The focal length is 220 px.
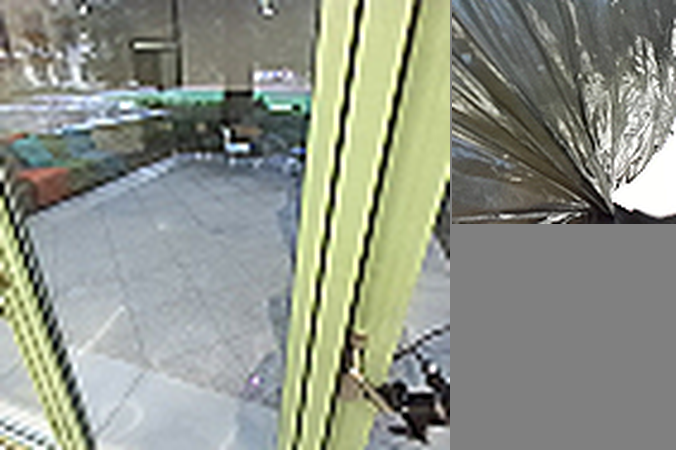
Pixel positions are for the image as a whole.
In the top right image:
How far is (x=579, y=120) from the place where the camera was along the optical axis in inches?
5.00

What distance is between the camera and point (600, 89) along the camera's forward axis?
0.13m

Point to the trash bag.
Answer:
[531, 89]

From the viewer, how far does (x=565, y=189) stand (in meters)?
0.13

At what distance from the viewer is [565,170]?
0.410 ft

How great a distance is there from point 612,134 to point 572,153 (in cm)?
3.0

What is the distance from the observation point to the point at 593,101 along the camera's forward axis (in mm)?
129

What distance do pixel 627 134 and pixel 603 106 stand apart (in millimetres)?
28

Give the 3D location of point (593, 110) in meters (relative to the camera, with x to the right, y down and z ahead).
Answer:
(0.018, -0.001, 0.130)

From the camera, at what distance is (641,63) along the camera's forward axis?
143 mm

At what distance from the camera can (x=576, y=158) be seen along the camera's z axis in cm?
12.6

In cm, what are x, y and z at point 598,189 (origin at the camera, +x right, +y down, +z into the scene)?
(2.1, 4.6, 12.9)

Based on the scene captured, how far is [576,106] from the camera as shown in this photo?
0.416 ft
